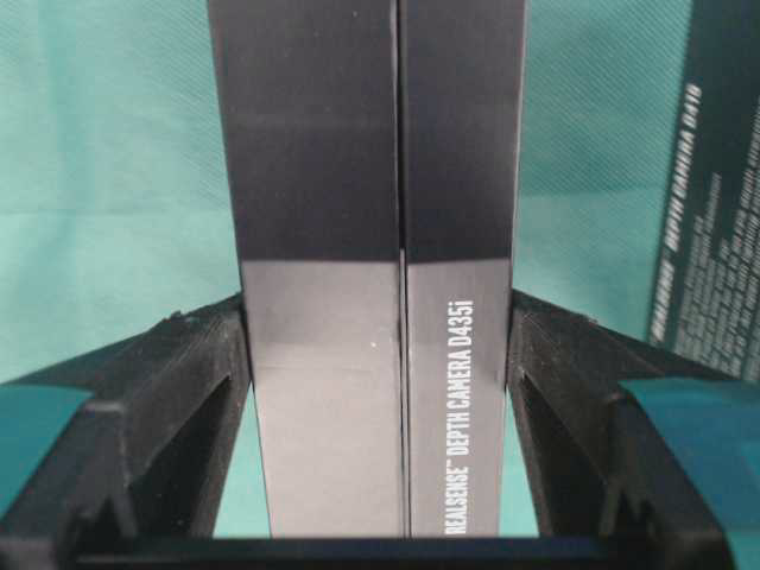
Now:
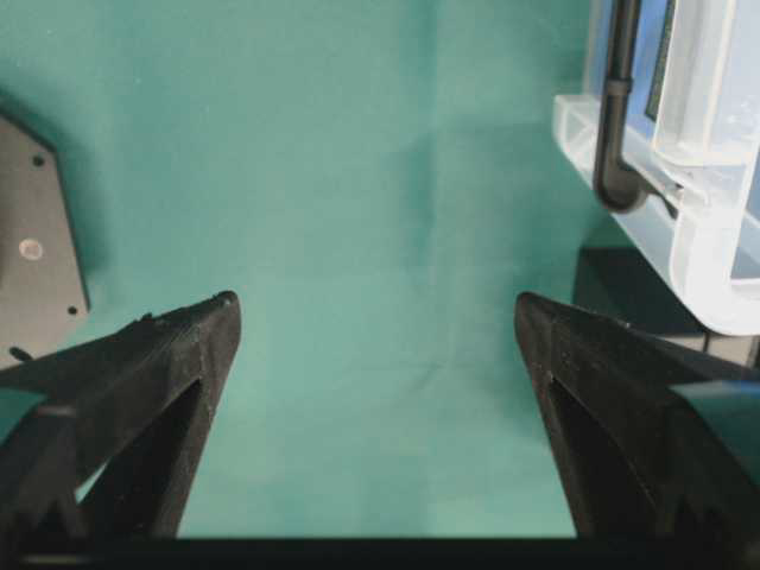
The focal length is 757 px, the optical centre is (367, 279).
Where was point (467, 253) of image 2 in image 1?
out of view
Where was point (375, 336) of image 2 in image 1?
out of view
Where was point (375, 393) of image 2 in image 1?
out of view
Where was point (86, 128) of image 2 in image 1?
out of view
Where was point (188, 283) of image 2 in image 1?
out of view
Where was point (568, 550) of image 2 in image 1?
on the gripper
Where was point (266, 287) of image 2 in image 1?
out of view
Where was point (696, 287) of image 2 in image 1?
out of view
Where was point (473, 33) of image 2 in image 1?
out of view
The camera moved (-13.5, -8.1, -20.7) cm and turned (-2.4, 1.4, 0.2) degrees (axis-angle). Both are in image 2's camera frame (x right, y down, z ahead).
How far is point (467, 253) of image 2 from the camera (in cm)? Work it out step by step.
Match in image 1: out of view, so can't triangulate
Depth ≈ 40.1 cm
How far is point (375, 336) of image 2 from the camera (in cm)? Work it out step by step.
Match in image 1: out of view, so can't triangulate
Depth ≈ 42.2 cm
